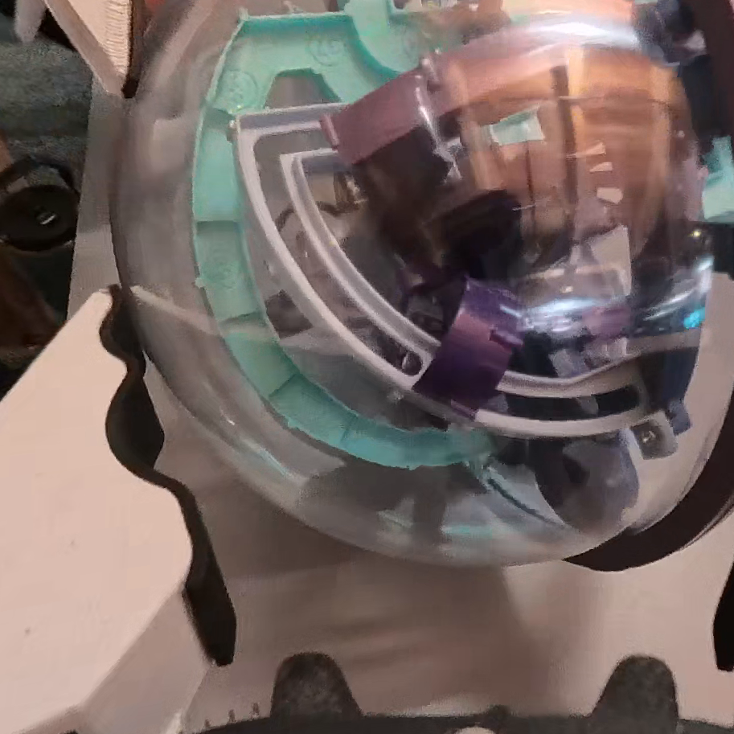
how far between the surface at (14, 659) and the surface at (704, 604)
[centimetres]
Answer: 18.8
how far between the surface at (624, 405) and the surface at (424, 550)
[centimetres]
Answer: 4.7
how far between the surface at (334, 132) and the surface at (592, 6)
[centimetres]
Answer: 4.3
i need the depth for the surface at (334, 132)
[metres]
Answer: 0.098
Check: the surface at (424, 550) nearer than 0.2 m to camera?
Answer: yep
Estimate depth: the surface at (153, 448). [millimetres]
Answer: 112
